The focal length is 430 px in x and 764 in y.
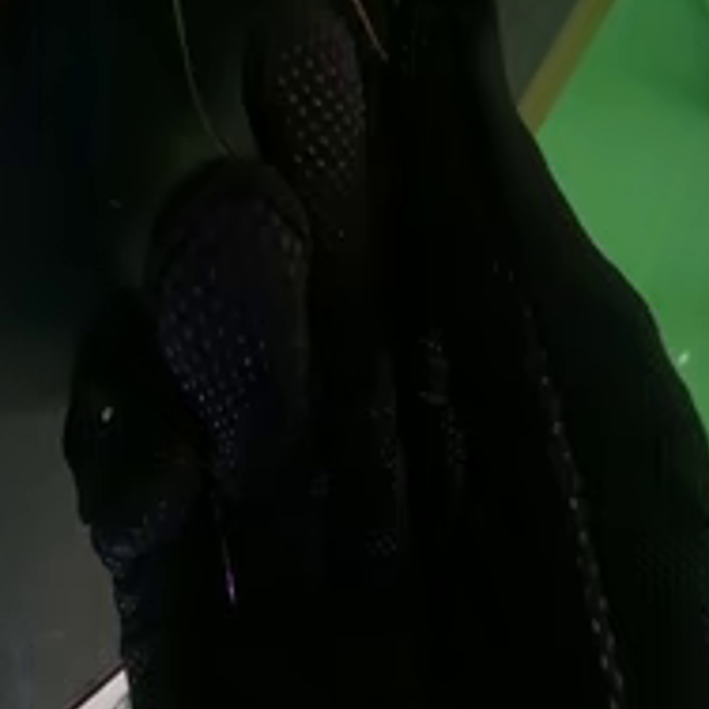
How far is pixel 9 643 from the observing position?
15.1 centimetres

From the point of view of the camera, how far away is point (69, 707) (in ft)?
0.685

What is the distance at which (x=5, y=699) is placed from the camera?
0.540ft

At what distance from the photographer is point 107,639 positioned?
206mm

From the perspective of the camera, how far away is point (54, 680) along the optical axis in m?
0.187
